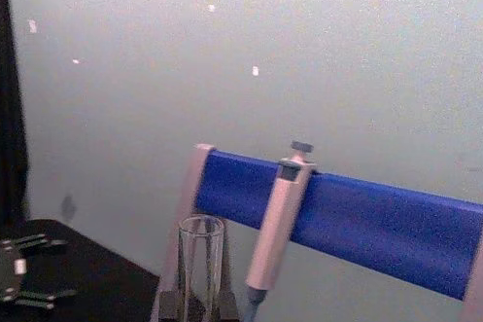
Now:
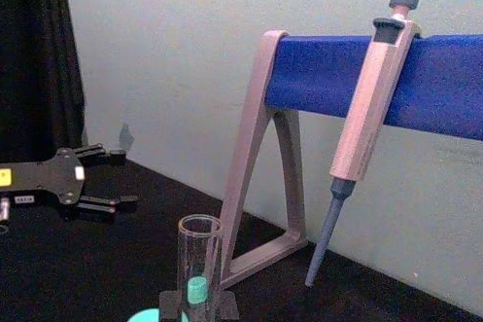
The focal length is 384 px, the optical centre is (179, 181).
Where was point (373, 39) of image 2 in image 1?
[279, 174]
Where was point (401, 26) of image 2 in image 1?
[300, 168]
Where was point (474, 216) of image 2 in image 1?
[370, 309]
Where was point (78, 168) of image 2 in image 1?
[18, 261]
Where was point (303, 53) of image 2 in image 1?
[228, 168]
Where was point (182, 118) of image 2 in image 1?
[124, 196]
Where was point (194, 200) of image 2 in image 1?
[135, 276]
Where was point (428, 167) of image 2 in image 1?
[333, 265]
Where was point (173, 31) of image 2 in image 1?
[119, 117]
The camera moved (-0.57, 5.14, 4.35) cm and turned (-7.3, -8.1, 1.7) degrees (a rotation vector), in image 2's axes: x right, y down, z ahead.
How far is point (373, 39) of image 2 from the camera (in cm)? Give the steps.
Match in image 1: (279, 174)
Lens distortion: small
Corrected for the turn = (279, 174) rotated by (7.3, 8.1, -1.7) degrees = (340, 119)
Parallax in y = 119 - 39 = 80 px
Pixels from centre = 119 - 181 = -62 px
Depth = (focal length * move down - pixels from centre * move ahead) / parallax = (384 * 5.14 - (-62) * 4.35) / 80 = (1973.76 - (-269.7)) / 80 = 2243.46 / 80 = 28.0 cm
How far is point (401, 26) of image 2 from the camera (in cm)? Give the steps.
Match in image 1: (300, 168)
Lens distortion: small
Corrected for the turn = (300, 168) rotated by (7.3, 8.1, -1.7) degrees = (364, 112)
Parallax in y = 112 - 26 = 86 px
Pixels from centre = 112 - 181 = -69 px
Depth = (focal length * move down - pixels from centre * move ahead) / parallax = (384 * 5.14 - (-69) * 4.35) / 86 = (1973.76 - (-300.15)) / 86 = 2273.91 / 86 = 26.4 cm
